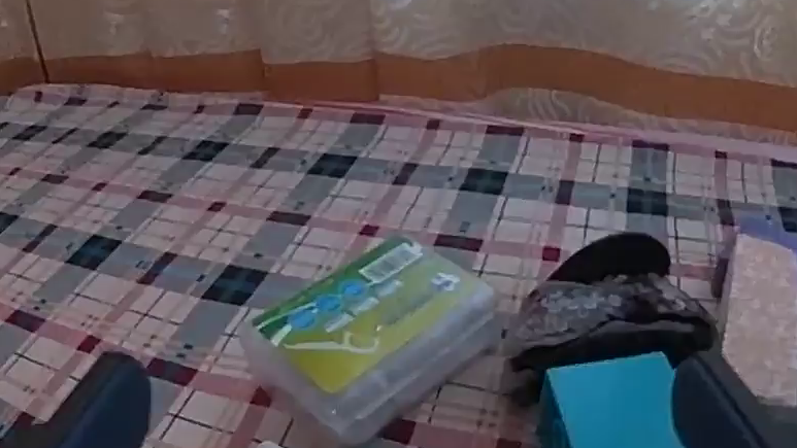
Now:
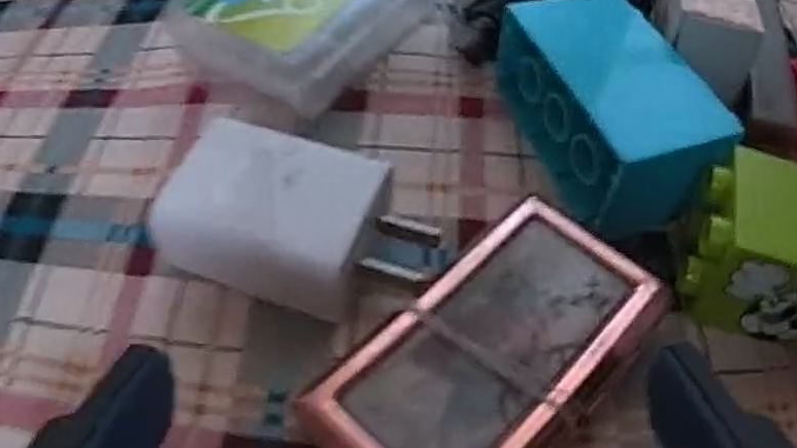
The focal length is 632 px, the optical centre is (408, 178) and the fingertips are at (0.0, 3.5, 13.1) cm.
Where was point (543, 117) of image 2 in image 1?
out of view
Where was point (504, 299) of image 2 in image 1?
out of view
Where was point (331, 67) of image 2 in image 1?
[376, 408]
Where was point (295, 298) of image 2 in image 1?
out of view
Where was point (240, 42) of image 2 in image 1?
[298, 373]
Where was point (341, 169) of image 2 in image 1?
out of view
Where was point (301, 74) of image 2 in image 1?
[346, 414]
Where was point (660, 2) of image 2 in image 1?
[710, 355]
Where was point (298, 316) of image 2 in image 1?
out of view
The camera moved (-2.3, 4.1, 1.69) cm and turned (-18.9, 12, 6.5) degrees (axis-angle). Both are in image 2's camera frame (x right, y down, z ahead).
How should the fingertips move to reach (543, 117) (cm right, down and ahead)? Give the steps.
Same point in image 1: out of view, so can't triangulate
Depth by eye ≈ 16.5 cm
Right of the camera = (x - centre x) × depth / focal length = (543 - 408) × 16.5 / 632 = 3.5 cm
Down from the camera = (y - centre y) × depth / focal length = (117 - 178) × 16.5 / 632 = -1.6 cm
From the fingertips = (right, down, depth) - fingertips = (3.5, -1.6, 16.5) - (0.0, 3.5, 13.1) = (3.5, -5.1, 3.4) cm
Would closing now pinch that exact spot? no
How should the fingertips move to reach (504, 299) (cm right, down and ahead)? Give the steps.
Same point in image 1: out of view, so can't triangulate
Depth by eye ≈ 12.6 cm
Right of the camera = (x - centre x) × depth / focal length = (504 - 408) × 12.6 / 632 = 1.9 cm
Down from the camera = (y - centre y) × depth / focal length = (299 - 178) × 12.6 / 632 = 2.4 cm
From the fingertips = (right, down, depth) - fingertips = (1.9, 2.4, 12.6) - (0.0, 3.5, 13.1) = (1.9, -1.1, -0.5) cm
Would closing now pinch that exact spot? maybe
